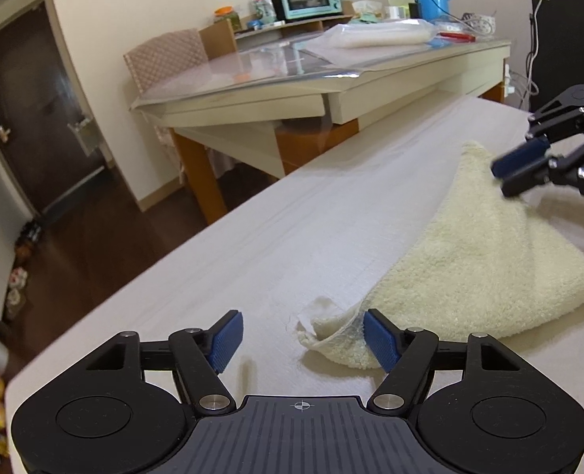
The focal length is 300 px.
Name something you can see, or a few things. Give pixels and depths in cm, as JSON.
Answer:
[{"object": "table", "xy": [340, 90], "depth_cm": 29.3}, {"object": "white counter", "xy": [260, 241], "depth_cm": 24.7}, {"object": "towel", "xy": [470, 260], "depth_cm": 15.3}, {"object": "chair", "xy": [166, 59], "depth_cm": 122.9}]

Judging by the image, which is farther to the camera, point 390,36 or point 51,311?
point 51,311

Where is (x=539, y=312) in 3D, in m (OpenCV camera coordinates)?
(0.136, 0.041, 0.117)

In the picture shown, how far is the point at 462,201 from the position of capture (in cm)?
19.5

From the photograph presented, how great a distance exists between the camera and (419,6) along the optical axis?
73.7 centimetres

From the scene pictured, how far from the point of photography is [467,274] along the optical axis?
14.8 cm

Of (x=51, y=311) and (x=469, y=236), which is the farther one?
(x=51, y=311)

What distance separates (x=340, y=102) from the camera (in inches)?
12.07

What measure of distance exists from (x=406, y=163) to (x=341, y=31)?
27.9 centimetres

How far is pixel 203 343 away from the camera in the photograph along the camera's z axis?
0.101 m

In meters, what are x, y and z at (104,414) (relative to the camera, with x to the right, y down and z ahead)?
(-0.042, 0.039, 0.046)

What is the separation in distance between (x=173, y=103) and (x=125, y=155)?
4.448 feet

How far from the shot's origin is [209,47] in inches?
52.95

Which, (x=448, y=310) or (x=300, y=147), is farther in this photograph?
(x=300, y=147)

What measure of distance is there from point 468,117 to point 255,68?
1.086 ft

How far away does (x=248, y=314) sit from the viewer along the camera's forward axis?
194 millimetres

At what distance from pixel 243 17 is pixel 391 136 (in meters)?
1.663

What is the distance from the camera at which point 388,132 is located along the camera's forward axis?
35.2cm
